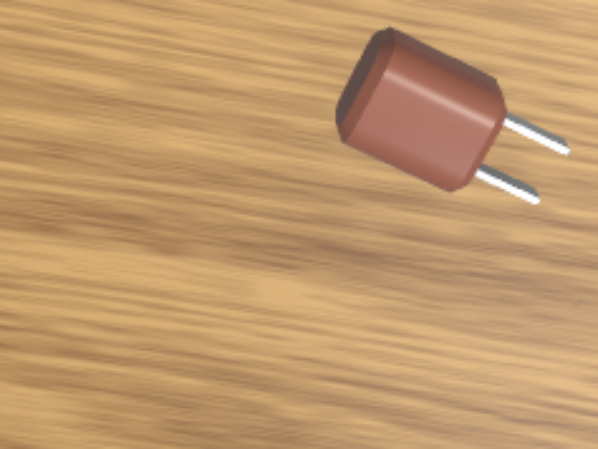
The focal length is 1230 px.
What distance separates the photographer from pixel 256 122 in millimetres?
272

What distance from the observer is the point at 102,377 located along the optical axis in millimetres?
299

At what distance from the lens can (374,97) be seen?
0.245m

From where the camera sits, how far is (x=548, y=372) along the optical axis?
0.297 meters

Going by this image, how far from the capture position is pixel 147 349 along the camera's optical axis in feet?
0.971

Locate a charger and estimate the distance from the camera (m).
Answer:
(430, 114), 0.246 m

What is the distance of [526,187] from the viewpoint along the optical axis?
265mm

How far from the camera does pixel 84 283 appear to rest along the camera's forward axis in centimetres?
28.9

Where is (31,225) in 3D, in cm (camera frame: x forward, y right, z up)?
(28.3, -6.0, 0.0)

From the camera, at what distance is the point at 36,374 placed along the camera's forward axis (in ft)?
0.981
